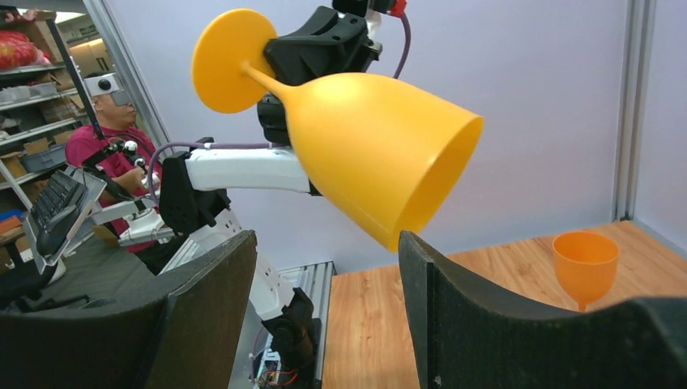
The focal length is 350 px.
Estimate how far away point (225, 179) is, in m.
0.480
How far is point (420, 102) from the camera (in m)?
0.169
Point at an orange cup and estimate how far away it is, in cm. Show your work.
Location: (585, 251)
Opposite edges: (560, 282), (612, 241)
Apparent span = √((612 − 560)² + (282 − 241)²) = 66 px
Real span ≈ 9.7 cm
Depth = focal length × real span ÷ apparent span = 350 × 9.7 ÷ 66 = 51.4 cm
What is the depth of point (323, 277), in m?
0.884
